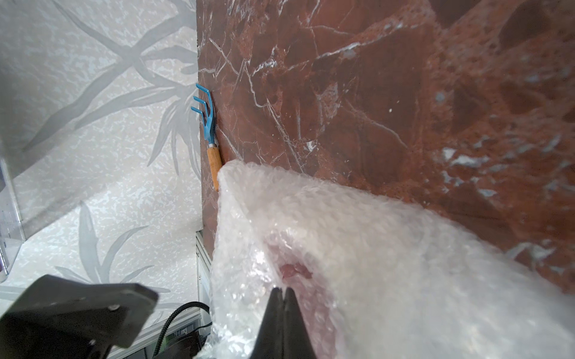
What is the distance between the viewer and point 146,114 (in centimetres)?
47.1

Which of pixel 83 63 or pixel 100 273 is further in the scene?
pixel 100 273

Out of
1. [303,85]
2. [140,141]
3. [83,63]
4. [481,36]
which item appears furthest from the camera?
[140,141]

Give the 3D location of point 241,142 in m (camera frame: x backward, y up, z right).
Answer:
(-0.316, 0.055, -0.061)

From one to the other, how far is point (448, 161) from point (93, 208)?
2.116 ft

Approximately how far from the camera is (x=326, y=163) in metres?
0.185

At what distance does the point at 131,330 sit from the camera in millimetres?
131

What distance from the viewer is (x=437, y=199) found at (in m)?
0.121

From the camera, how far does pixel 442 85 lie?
4.44 inches

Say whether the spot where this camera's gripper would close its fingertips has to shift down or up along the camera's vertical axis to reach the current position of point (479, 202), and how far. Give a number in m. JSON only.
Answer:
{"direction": "up", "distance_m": 0.040}

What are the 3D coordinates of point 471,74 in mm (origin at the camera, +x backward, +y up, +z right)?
(-103, 50, 97)

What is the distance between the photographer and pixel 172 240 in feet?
1.980

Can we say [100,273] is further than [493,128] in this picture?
Yes

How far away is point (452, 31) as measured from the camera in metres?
0.106

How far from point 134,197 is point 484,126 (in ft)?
2.066

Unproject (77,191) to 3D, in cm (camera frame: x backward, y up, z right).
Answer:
(-44.5, -2.2, -44.9)

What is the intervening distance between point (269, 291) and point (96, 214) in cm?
56.7

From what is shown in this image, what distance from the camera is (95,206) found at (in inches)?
18.59

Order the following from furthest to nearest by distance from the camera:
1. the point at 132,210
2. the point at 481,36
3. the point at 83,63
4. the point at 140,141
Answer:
the point at 132,210
the point at 140,141
the point at 83,63
the point at 481,36

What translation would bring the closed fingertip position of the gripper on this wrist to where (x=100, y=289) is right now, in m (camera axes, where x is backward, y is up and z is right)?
(-0.009, -0.002, -0.094)

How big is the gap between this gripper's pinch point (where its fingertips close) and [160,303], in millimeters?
749

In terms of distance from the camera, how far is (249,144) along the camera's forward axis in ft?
0.974

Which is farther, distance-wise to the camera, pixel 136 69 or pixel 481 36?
pixel 136 69

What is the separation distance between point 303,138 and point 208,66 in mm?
301

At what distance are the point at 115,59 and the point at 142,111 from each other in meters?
0.099

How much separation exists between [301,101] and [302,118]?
1.6cm

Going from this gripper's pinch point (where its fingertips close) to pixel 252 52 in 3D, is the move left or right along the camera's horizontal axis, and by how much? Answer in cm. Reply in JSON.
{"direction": "left", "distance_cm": 3.8}
